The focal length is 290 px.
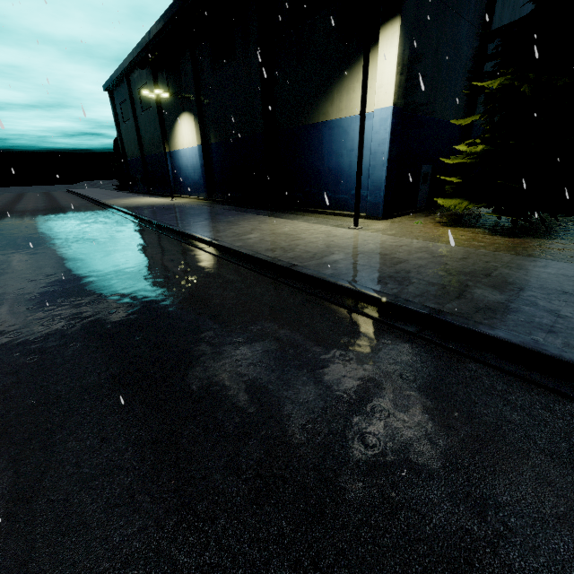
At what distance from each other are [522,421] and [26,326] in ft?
26.2

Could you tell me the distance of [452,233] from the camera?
11680mm

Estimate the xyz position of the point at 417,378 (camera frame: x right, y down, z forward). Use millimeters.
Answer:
(1754, 1236, 3857)

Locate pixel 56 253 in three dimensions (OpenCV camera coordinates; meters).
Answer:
(-8.72, -1.27, 10.84)

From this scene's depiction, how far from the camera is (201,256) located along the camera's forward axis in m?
9.95

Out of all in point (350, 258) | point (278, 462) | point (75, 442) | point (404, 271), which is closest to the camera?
point (278, 462)

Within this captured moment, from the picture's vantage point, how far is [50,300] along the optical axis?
21.8 ft

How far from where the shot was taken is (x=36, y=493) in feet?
8.48

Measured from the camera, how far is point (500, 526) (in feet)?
7.40

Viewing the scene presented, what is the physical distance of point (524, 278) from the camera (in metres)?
6.45

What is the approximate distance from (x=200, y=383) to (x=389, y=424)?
95.5 inches

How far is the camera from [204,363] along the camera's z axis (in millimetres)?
4293

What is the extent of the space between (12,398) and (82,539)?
250cm

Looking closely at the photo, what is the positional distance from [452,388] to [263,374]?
2.48 meters

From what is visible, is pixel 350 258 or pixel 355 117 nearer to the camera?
pixel 350 258

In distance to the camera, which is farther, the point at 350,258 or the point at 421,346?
the point at 350,258

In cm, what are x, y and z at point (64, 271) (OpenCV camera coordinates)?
(-678, -48, 873)

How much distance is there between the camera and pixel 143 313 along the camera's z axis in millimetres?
5914

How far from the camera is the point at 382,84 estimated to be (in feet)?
43.7

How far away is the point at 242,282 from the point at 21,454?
5127mm

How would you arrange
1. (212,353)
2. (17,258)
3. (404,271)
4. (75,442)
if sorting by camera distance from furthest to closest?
1. (17,258)
2. (404,271)
3. (212,353)
4. (75,442)

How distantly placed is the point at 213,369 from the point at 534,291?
6.38 m

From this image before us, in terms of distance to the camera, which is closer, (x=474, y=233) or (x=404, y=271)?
(x=404, y=271)
